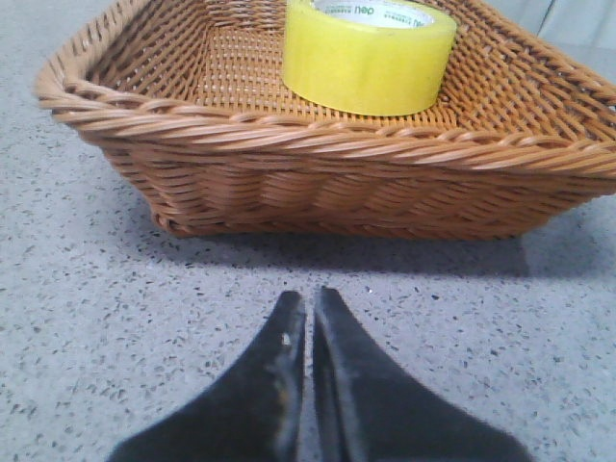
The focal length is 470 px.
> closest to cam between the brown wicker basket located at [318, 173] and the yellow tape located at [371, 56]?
The brown wicker basket.
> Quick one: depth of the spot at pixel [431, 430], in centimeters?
Depth: 5.7 cm.
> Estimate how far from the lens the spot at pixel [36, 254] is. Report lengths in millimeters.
Looks like 181 mm.
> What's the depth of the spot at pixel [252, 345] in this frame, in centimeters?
Approximately 8.5 cm.
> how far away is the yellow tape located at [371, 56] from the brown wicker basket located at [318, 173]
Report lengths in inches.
It's about 5.6 in.
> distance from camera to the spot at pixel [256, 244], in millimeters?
200 mm.
